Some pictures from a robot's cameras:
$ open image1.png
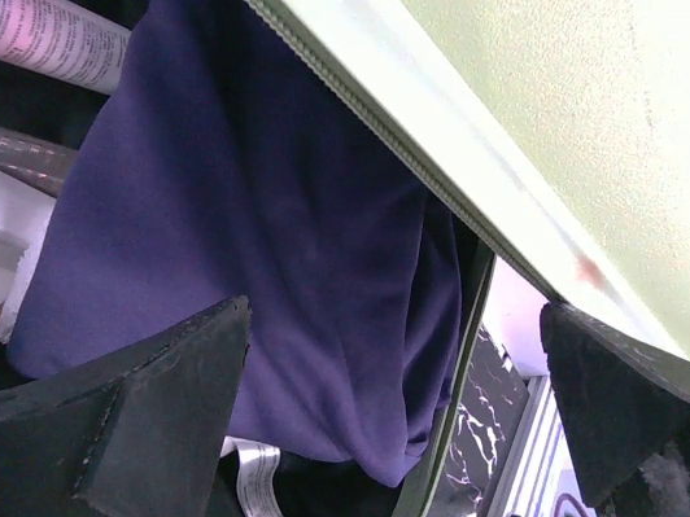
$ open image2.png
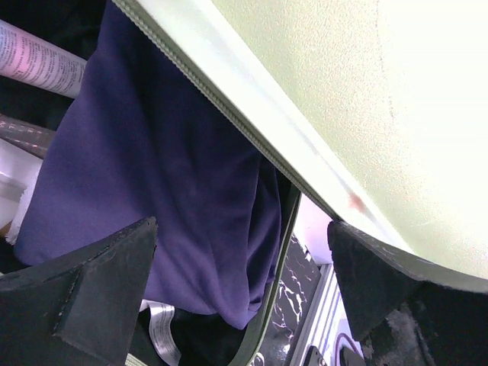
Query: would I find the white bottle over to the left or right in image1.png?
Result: left
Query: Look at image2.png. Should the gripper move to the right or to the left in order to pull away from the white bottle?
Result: right
